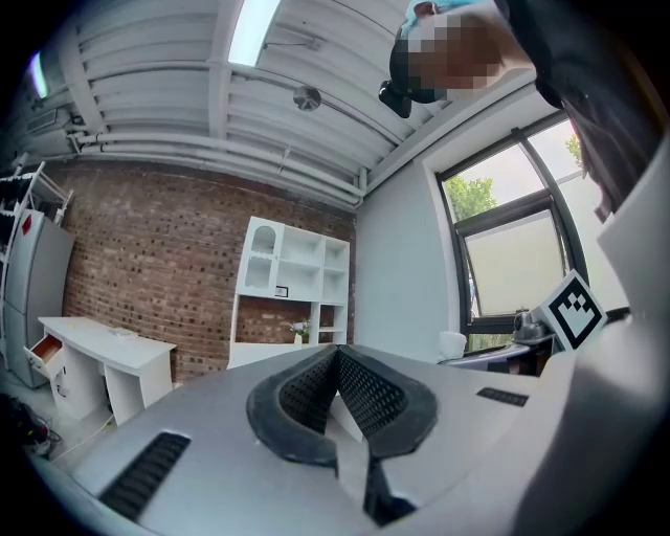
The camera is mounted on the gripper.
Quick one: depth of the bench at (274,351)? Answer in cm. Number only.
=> 127.5
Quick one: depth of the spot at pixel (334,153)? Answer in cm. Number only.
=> 167.8
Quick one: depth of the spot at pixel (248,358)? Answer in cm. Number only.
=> 100.7
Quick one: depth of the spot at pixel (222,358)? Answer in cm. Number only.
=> 109.9
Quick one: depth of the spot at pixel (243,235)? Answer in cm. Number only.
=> 143.2
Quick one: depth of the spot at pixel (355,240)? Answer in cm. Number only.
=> 215.9
